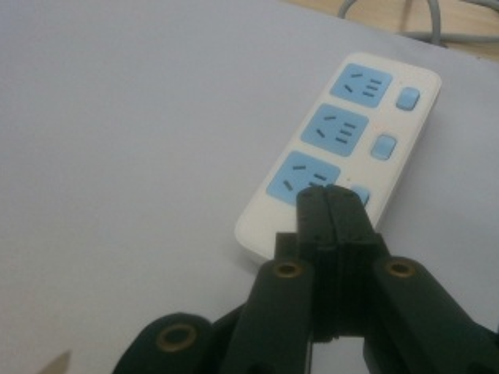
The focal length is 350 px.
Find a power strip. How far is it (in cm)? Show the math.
Location: (349, 148)
Opposite edges: (294, 133), (390, 197)
Size in the image = √((390 - 294)² + (197 - 133)²) = 115 px
Real size ≈ 7.2 cm
Distance = focal length · real size / size in the image = 350 · 7.2 / 115 = 21.9 cm
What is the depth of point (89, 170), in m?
0.254
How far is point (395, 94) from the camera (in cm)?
22.6
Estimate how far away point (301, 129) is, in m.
0.222
